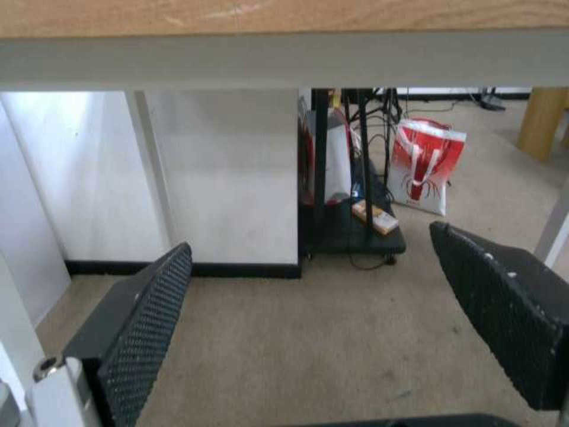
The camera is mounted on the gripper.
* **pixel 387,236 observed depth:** 114.2 cm
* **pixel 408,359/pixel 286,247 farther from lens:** pixel 286,247
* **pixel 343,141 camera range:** 113.7 cm
